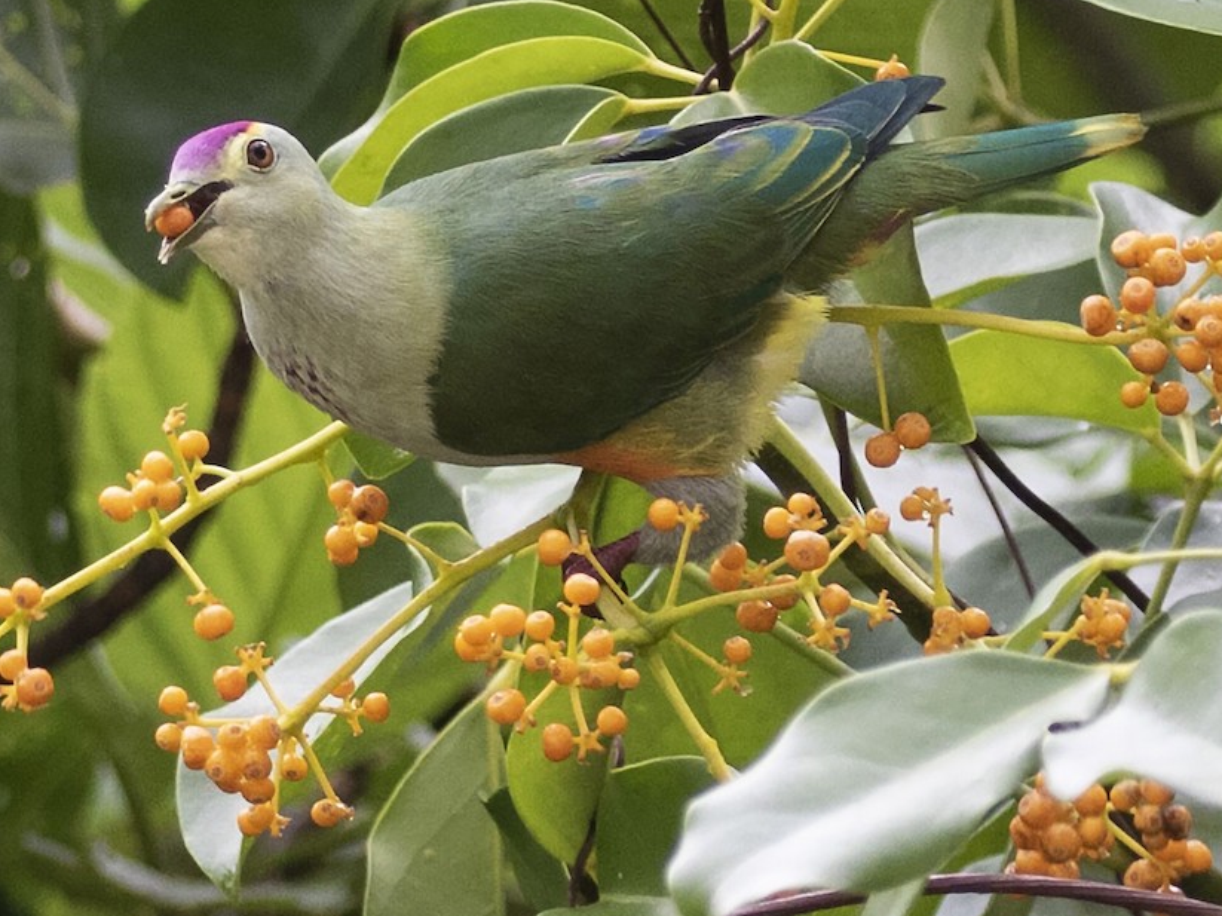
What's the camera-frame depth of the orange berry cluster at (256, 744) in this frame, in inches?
approx. 22.6 in
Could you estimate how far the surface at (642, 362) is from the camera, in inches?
approx. 26.0 in
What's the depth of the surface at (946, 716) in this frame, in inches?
approx. 19.6 in
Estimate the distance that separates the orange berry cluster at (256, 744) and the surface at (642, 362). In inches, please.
approx. 5.6 in
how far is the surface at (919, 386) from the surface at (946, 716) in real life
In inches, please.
approx. 5.7 in
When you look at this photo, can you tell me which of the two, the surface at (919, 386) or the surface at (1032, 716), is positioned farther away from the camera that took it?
the surface at (919, 386)
